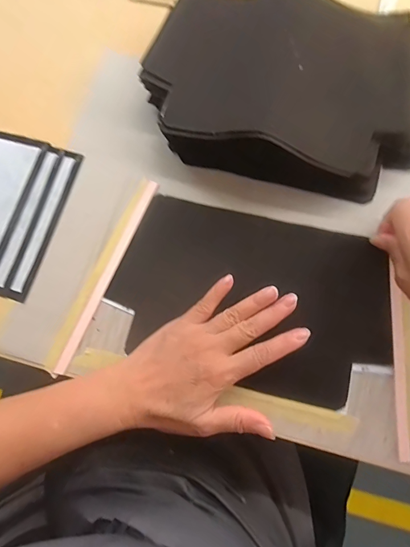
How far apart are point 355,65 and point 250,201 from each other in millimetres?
171

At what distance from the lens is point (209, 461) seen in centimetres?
41.4

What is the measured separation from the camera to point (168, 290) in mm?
489

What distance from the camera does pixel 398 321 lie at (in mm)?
364

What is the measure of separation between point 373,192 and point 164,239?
0.247m

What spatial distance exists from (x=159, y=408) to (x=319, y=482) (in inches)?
11.89

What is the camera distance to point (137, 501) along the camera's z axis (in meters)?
0.348

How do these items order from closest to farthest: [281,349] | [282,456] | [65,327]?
[281,349], [65,327], [282,456]

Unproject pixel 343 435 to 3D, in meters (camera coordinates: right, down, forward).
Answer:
(0.126, 0.147, 0.346)

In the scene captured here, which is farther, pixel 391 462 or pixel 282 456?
pixel 282 456

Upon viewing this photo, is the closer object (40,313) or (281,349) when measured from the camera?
(281,349)

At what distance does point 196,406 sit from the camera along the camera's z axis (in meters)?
0.319

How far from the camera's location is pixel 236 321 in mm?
345

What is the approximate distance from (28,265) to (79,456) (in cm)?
20.1

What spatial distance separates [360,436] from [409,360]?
8.5 cm

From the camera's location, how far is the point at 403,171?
1.301ft

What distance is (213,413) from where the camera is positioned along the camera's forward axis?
32.3 cm

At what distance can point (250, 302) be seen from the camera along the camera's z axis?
0.349 m

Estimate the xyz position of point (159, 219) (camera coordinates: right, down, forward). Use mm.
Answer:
(-56, -67, 457)

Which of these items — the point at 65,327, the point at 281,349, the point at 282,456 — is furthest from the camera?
the point at 282,456

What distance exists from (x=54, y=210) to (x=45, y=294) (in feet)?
0.302

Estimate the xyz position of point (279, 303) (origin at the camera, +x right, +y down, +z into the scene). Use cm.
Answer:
(6.9, 2.7, 34.6)

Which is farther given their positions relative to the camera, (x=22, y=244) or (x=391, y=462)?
(x=22, y=244)
